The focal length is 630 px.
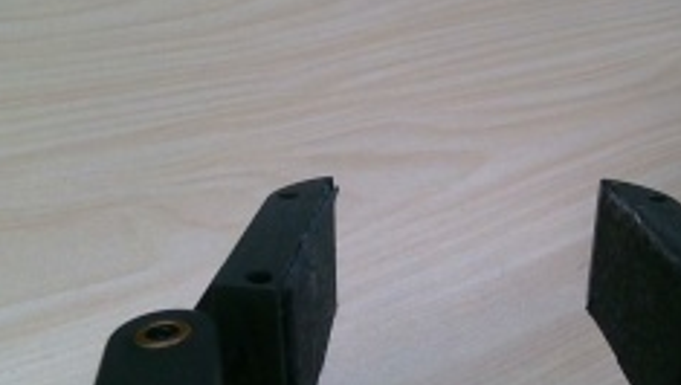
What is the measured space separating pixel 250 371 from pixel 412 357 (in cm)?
11.3

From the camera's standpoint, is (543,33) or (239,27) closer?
(239,27)

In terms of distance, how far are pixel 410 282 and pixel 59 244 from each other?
109 millimetres

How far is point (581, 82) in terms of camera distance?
11.29 inches

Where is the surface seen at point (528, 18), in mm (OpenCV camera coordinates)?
(97, -89, 318)

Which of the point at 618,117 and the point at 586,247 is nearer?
the point at 586,247

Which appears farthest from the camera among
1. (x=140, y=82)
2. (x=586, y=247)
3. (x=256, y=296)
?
(x=140, y=82)

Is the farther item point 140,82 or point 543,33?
point 543,33

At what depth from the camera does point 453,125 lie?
10.15 inches

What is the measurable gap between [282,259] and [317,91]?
186mm

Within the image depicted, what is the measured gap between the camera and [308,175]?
0.233 metres

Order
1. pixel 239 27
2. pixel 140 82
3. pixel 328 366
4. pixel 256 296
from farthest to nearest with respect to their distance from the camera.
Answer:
pixel 239 27
pixel 140 82
pixel 328 366
pixel 256 296

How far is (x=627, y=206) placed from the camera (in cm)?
9.7

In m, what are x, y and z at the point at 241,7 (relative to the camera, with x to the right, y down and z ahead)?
(-0.043, -0.083, 0.298)

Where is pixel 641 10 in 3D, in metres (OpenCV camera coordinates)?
(0.168, -0.102, 0.337)

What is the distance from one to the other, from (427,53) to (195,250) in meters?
0.144

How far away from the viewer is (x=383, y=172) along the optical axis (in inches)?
9.33

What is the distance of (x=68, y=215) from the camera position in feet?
0.698

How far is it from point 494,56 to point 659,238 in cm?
22.0

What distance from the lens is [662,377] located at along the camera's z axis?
0.082 meters

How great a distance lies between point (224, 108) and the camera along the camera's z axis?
0.252 meters

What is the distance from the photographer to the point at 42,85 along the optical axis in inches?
9.92

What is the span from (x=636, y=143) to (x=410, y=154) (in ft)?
0.338
